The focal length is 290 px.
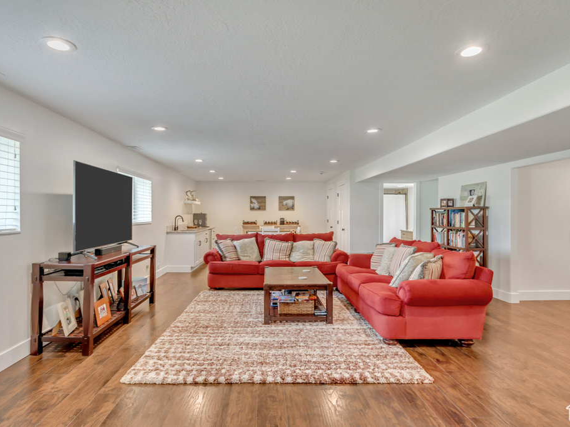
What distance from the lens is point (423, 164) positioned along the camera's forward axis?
180 inches

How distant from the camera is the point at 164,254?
20.3ft

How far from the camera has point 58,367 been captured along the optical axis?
242cm

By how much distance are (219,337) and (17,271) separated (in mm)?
1926

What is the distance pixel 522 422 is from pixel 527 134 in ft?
7.91

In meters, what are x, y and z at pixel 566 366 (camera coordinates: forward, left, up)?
(2.61, -2.40, -1.30)

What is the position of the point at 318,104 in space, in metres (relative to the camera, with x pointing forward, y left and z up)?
(2.83, -0.31, 1.04)

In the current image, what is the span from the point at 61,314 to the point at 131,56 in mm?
2386

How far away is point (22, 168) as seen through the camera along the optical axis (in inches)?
102

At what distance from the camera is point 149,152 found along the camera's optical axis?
16.3ft

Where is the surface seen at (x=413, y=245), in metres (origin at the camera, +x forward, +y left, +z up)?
(4.23, -1.81, -0.45)

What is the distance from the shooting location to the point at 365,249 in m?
7.36

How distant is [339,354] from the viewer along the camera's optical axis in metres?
2.68

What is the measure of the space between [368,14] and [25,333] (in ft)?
12.1

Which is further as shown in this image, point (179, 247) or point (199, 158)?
point (179, 247)

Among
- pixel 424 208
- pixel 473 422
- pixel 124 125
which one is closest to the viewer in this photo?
pixel 473 422

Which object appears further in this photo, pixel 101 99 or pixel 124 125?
pixel 124 125

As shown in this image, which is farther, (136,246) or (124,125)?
(136,246)

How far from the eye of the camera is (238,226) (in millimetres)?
9547

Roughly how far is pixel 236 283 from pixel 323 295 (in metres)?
1.45

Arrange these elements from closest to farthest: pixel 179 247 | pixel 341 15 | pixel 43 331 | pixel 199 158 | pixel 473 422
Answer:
pixel 341 15
pixel 473 422
pixel 43 331
pixel 199 158
pixel 179 247

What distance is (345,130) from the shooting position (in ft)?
12.2

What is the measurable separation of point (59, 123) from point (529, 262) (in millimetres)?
6528
